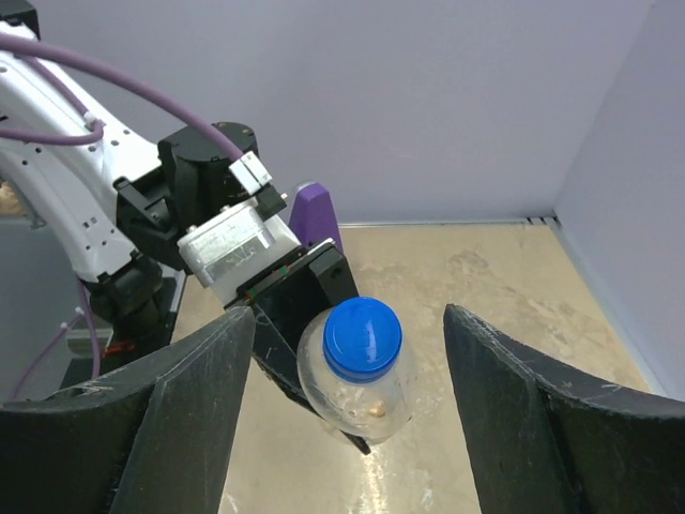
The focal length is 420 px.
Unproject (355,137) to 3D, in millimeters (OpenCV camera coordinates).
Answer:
(9, -229, 765)

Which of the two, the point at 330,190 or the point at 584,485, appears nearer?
the point at 584,485

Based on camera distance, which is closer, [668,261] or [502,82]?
[668,261]

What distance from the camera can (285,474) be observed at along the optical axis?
0.51 m

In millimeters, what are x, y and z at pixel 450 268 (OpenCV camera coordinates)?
(180, 9, 766)

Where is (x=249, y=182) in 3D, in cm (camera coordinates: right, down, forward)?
(-5.2, -4.1, 21.6)

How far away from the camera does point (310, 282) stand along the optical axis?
0.862 ft

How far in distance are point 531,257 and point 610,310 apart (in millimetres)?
159

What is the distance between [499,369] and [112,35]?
747mm

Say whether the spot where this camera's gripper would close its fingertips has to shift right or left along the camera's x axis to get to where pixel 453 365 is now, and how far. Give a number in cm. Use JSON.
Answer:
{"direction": "right", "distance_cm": 3.4}

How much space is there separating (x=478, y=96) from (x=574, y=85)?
6.59 inches

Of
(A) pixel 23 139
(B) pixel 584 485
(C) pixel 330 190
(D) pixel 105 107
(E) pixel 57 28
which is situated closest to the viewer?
(B) pixel 584 485

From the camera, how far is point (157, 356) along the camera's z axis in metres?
0.10

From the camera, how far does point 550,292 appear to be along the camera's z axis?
0.73 m

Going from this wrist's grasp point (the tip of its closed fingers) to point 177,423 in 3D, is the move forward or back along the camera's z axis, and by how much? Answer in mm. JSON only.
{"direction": "back", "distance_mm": 65}

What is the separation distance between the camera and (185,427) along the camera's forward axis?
0.09 meters

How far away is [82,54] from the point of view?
63.2 cm

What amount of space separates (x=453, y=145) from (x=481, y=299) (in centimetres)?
29.5

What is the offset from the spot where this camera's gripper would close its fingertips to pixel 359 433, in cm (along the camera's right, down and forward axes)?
(0.5, 6.6, 5.9)

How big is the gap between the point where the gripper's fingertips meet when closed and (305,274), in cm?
11.2

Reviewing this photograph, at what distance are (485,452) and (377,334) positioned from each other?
0.196ft

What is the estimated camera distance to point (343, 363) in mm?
152

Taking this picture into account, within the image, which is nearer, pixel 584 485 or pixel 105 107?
pixel 584 485

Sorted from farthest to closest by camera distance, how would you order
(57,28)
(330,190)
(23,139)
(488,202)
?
(488,202) > (330,190) > (57,28) > (23,139)

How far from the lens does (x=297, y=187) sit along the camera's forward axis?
22.86 inches

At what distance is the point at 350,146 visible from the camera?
0.78 metres

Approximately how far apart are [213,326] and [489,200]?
0.86m
